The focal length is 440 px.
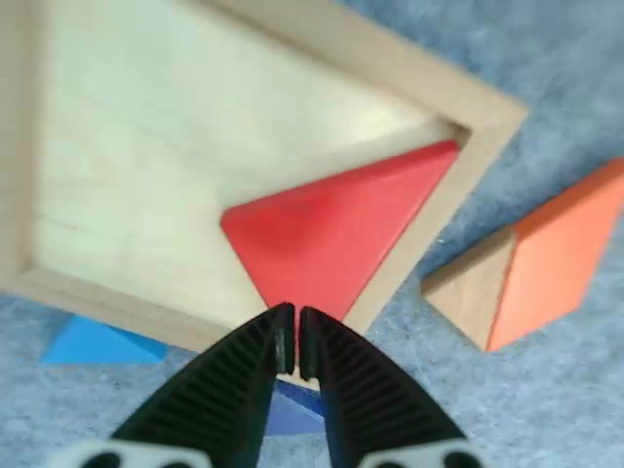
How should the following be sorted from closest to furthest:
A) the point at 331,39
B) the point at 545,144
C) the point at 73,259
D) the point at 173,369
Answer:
the point at 331,39 → the point at 545,144 → the point at 73,259 → the point at 173,369

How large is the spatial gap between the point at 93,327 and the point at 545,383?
0.171 meters

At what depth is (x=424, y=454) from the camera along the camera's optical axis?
0.243 feet

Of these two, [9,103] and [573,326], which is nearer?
[9,103]

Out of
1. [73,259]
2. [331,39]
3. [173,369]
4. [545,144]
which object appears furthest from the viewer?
[173,369]

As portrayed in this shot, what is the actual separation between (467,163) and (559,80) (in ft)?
0.094

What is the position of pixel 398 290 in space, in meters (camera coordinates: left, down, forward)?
(-0.025, 0.019, 0.150)

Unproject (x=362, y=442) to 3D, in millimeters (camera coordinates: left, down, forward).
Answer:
(-7, 37, 78)

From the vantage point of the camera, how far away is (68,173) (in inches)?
5.00

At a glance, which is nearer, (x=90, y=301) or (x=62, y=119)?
(x=62, y=119)

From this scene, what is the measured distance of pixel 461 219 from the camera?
5.22 inches

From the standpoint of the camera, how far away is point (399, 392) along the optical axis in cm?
8.9

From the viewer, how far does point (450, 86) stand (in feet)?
0.334

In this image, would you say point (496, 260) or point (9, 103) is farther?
point (496, 260)

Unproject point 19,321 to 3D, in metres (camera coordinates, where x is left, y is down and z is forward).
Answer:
(0.114, 0.033, 0.165)

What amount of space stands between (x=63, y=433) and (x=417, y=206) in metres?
0.199

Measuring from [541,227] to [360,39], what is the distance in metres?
0.072

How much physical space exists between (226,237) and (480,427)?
5.55 inches

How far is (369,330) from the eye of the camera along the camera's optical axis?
0.529 feet

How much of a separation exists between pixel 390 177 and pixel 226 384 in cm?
6.4

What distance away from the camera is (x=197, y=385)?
9.0 centimetres

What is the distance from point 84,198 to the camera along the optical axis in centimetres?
13.2

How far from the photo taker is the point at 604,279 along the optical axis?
0.470 ft
